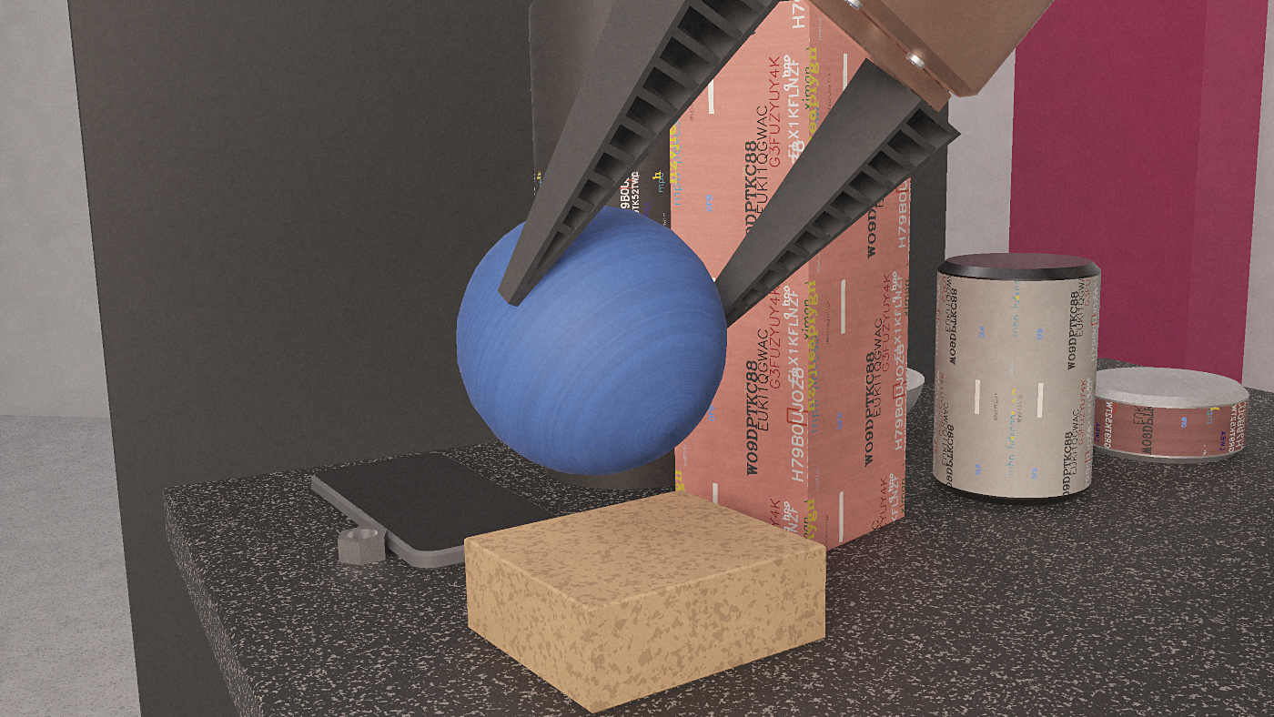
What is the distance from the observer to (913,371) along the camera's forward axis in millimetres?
717

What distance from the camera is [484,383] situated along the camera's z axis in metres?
0.293

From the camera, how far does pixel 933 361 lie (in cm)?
110.2

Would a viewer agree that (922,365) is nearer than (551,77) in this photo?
No

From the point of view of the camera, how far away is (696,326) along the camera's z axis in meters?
0.292

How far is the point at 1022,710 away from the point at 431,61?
62.5 centimetres

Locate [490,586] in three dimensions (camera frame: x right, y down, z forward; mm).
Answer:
(-51, 79, 439)

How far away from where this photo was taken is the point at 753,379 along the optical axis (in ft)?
1.721

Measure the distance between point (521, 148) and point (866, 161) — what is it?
0.611 metres

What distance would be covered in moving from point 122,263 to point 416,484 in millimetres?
311

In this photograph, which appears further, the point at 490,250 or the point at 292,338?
the point at 292,338

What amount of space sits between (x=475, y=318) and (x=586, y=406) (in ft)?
0.113

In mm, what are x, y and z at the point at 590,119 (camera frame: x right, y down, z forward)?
(-10, -50, 264)

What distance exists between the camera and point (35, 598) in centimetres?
218.7

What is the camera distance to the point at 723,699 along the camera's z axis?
0.399m

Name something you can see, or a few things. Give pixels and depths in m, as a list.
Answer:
- phone [425, 505]: 0.579 m
- ball [595, 348]: 0.281 m

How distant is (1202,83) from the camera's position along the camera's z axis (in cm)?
245.0
